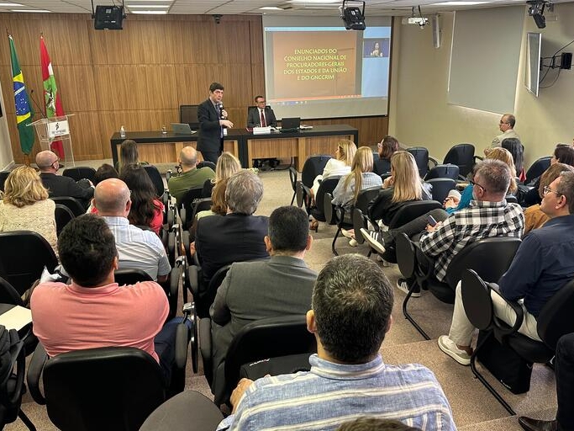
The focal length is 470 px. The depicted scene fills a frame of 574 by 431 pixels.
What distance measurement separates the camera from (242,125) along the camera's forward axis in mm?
10286

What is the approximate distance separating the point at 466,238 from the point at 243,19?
27.0 ft

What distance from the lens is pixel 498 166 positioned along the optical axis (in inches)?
108

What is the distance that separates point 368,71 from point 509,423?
9036 millimetres

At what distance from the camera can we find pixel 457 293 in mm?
2852

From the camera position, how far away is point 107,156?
32.7 ft

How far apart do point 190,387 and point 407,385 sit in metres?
2.01

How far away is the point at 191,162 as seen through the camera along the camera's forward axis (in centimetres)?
490

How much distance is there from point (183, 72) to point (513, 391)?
880 centimetres

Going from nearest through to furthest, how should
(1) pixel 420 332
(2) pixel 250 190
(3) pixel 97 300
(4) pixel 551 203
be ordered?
(3) pixel 97 300, (4) pixel 551 203, (2) pixel 250 190, (1) pixel 420 332

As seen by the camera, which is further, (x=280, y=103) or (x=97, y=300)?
(x=280, y=103)

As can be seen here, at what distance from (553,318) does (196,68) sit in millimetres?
8950

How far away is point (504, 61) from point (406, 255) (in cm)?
547

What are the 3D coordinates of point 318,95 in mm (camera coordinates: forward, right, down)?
(10127, 695, -2589)

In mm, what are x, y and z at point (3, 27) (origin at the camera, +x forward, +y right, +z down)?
(8865, -5178, -3441)

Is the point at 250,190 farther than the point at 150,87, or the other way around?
the point at 150,87

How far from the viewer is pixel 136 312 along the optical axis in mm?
1936

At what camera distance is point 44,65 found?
8716 millimetres

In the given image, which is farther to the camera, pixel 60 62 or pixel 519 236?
pixel 60 62

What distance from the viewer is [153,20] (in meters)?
9.33

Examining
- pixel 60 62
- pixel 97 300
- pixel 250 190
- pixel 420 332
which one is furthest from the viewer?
pixel 60 62

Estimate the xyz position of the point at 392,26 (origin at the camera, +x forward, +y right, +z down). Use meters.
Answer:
(10.28, 2.34, -4.17)

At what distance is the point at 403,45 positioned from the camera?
404 inches
